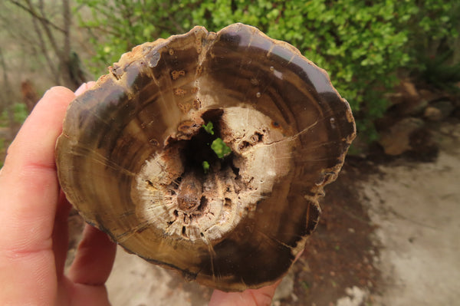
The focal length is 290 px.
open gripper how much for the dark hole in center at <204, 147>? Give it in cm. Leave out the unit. 2.0
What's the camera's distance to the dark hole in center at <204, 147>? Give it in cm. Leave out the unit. 12.2
